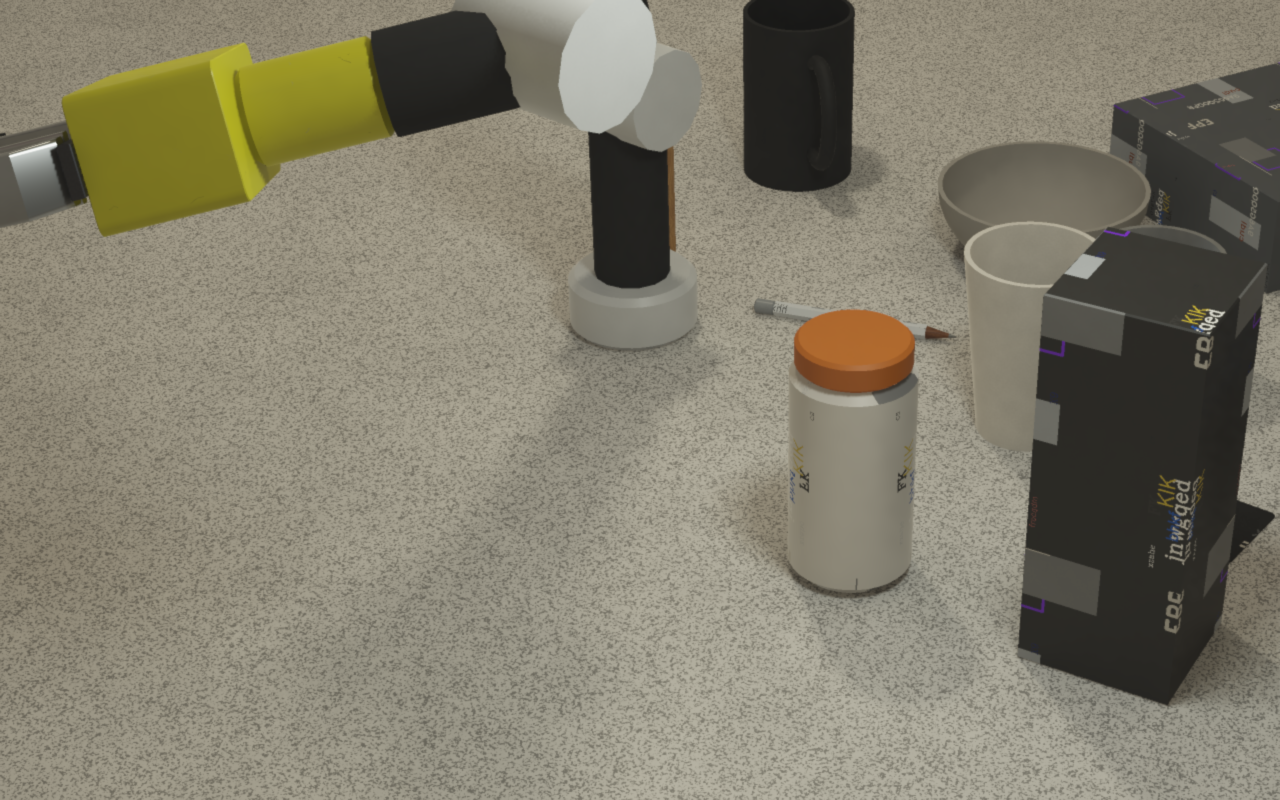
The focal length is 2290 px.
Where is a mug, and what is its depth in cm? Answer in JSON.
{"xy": [798, 93], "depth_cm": 148.5}
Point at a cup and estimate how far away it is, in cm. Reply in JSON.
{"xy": [1012, 320], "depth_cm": 119.5}
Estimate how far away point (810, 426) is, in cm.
109.2
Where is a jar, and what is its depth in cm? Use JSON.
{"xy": [852, 450], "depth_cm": 108.8}
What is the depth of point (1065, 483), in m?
1.03
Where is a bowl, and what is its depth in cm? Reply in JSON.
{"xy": [1041, 188], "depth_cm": 146.9}
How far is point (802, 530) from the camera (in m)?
1.13
